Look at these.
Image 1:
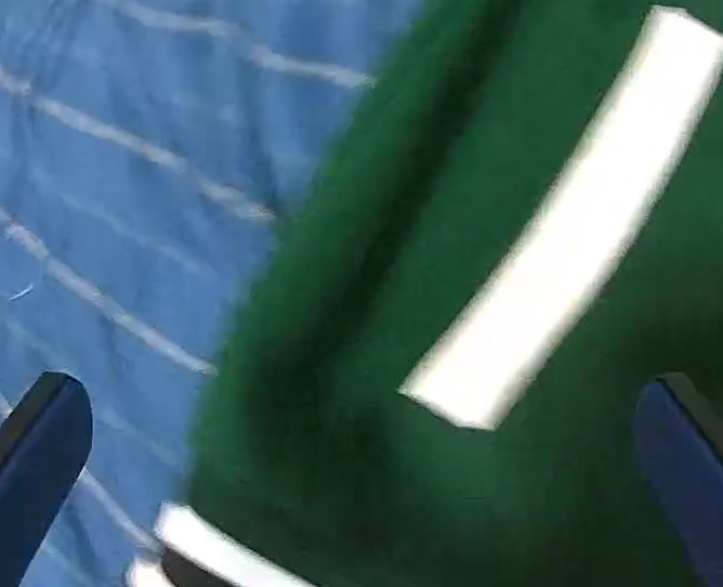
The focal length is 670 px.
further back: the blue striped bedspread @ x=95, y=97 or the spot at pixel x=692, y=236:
blue striped bedspread @ x=95, y=97
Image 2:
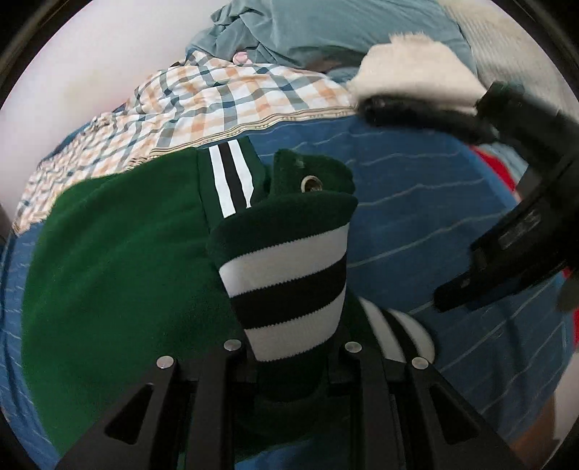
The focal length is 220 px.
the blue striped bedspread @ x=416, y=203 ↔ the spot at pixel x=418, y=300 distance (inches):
5
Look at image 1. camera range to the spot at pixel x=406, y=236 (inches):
9
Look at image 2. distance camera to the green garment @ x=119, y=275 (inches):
6
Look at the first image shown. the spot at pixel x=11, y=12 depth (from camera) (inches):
13
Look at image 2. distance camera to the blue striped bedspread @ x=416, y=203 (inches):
10
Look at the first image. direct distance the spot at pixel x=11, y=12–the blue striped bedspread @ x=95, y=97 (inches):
5
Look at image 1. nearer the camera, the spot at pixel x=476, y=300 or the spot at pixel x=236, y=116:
spot at pixel x=476, y=300
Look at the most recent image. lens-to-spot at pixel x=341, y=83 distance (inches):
17
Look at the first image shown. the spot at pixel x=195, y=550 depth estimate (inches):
8
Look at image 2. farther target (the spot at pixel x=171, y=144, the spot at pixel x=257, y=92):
spot at pixel x=257, y=92
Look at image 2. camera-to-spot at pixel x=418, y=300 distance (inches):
7
